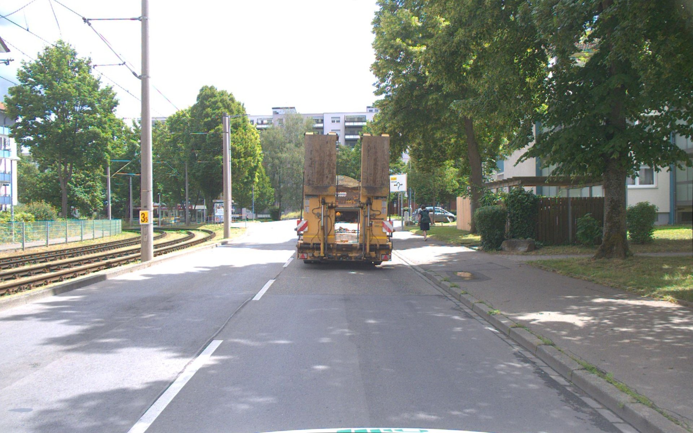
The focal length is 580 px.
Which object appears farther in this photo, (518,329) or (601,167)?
(601,167)

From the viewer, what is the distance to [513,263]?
15630 mm

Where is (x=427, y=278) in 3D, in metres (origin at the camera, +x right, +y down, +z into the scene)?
(1.80, 1.49, 13.93)

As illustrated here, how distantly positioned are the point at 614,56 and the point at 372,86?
747 inches

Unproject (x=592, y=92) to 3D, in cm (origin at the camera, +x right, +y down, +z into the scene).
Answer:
(546, -260, 1323)

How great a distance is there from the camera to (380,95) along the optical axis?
1019 inches

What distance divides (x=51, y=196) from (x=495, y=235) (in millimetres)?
46212

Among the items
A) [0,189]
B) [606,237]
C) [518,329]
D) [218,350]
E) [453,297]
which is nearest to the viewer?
[218,350]

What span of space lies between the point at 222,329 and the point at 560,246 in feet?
46.6

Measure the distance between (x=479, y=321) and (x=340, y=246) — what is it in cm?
716

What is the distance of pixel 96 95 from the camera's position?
157ft

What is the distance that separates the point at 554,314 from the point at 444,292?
3.31m

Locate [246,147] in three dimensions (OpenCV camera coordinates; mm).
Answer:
(-11382, -6789, 62812)

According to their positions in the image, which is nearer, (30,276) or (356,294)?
(356,294)

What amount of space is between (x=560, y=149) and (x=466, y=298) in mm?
6758

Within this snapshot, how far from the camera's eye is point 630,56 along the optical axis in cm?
845

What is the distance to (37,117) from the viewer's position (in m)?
45.6

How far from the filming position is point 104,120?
47350 millimetres

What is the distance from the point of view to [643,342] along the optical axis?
6.49 metres

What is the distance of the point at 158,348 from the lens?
21.4 feet

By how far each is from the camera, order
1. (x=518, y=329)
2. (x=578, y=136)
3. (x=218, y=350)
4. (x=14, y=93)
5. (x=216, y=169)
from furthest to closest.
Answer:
(x=216, y=169)
(x=14, y=93)
(x=578, y=136)
(x=518, y=329)
(x=218, y=350)

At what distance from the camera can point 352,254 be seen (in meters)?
15.1

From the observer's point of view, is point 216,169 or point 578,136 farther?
point 216,169
